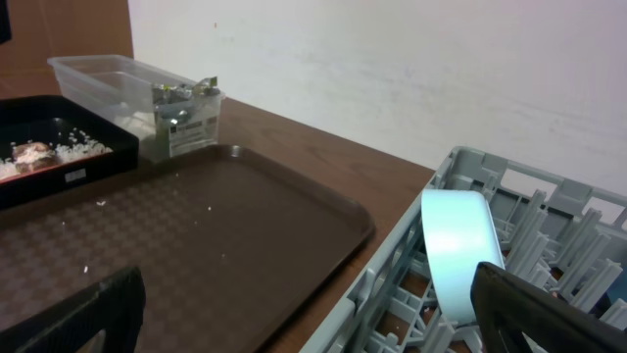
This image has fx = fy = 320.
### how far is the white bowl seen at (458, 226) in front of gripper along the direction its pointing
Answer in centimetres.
Around 12.8 centimetres to go.

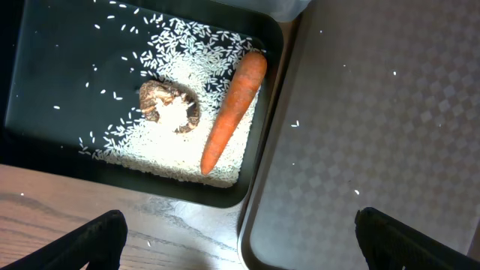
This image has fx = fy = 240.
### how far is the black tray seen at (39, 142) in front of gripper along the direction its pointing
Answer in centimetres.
Around 15.3 centimetres to go.

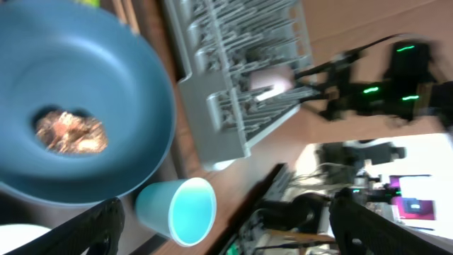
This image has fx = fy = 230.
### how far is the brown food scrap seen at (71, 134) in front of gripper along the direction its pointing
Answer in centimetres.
Around 13.2 centimetres to go.

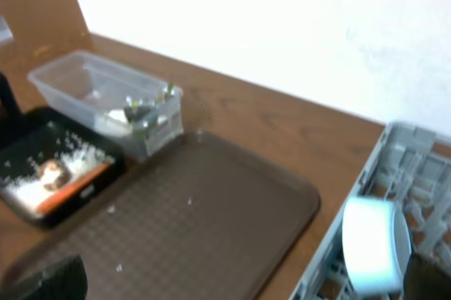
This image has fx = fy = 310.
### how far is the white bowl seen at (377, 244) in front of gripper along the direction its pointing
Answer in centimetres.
Around 18.6 centimetres to go.

